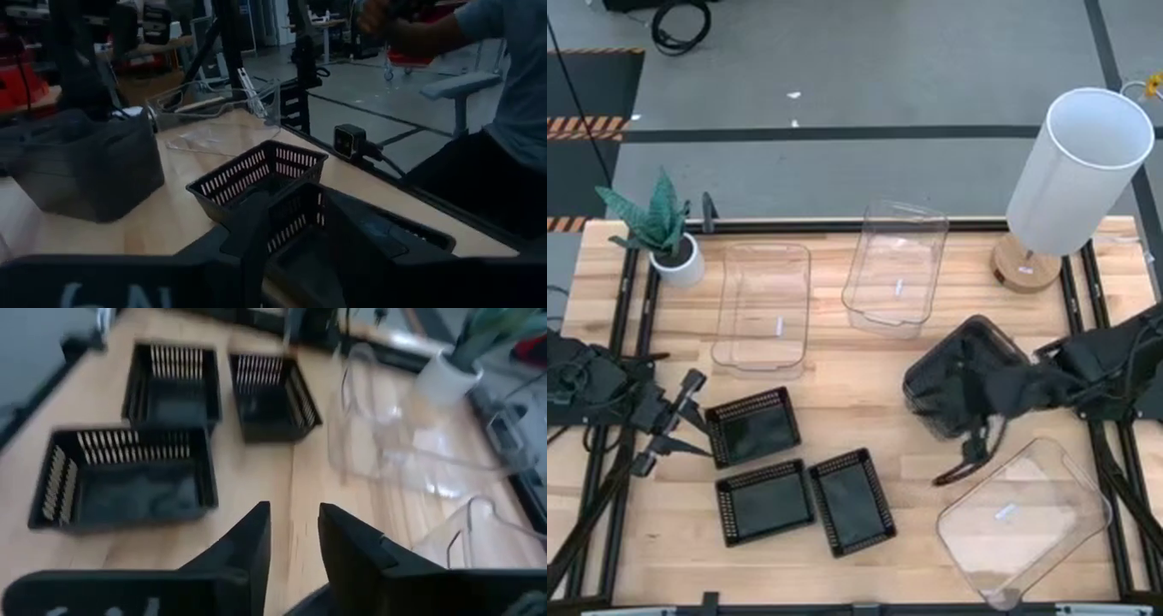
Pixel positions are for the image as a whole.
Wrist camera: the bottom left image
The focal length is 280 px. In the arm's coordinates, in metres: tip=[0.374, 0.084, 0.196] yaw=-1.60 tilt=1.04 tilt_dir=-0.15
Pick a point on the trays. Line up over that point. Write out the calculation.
Trays: at (126, 477)
Going straight down, the gripper lands at: (237, 611)
Offset right in the image ≈ -0.140 m
Offset up in the image ≈ 0.130 m
Image right, in the arm's axes = (cos(yaw), sin(yaw)) = (cos(-1.60), sin(-1.60)) = (-0.029, -1.000)
Image up, in the arm's axes = (-sin(yaw), cos(yaw)) = (1.000, -0.029)
Move = offset right × image right + offset up × image up = -0.140 × (-0.029, -1.000) + 0.130 × (1.000, -0.029) = (0.134, 0.136) m
New position = tip + move = (0.374, 0.084) + (0.134, 0.136) = (0.508, 0.220) m
Length of the move = √(0.134² + 0.136²) = 0.191 m
Lined up before the move (within 0.02 m)? 0.191 ≥ 0.02, so no
